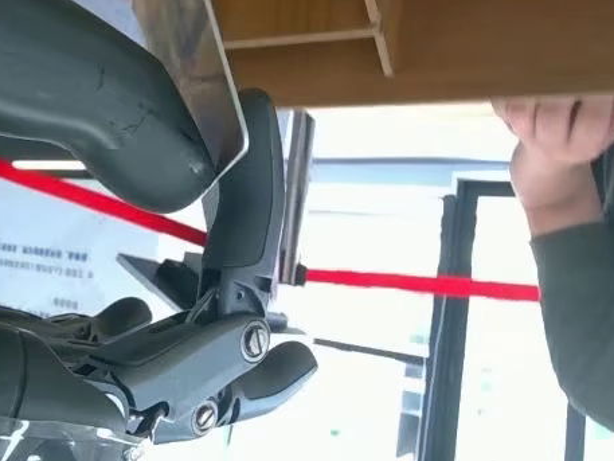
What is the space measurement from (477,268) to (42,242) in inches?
102.75

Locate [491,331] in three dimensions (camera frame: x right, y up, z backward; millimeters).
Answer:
(998, -555, -3437)

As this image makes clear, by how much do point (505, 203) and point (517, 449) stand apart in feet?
4.427

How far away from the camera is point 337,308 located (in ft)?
12.243

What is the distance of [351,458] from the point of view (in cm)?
358.8

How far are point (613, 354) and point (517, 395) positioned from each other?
2789mm

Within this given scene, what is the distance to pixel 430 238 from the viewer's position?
3.686m

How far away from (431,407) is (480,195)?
124.7 cm

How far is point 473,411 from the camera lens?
3380mm

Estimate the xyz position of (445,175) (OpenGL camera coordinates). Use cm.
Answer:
(80.5, 33.4, -362.7)

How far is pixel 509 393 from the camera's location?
335.4cm

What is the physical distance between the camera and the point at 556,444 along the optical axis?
3262 mm

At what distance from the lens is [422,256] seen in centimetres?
367.8

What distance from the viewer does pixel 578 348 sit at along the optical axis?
776 millimetres
